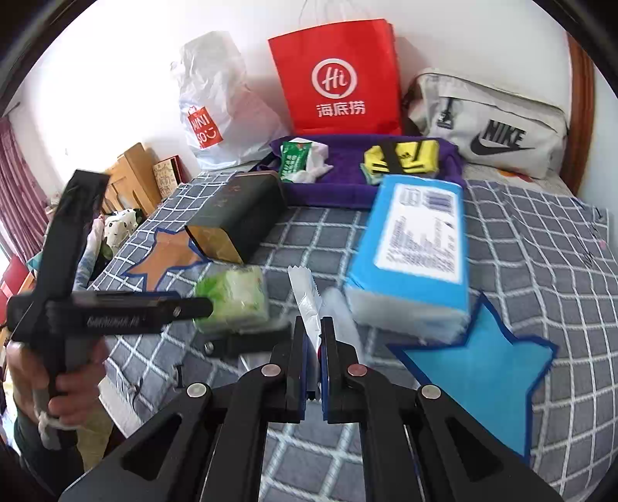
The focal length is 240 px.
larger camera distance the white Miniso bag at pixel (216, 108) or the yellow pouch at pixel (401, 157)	the white Miniso bag
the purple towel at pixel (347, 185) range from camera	28.1 cm
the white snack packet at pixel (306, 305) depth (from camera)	12.5 cm
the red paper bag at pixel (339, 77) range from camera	33.8 cm
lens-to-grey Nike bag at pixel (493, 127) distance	27.7 cm
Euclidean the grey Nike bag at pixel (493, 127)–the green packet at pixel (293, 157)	37.4 cm
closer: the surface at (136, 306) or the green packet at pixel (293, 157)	the surface at (136, 306)
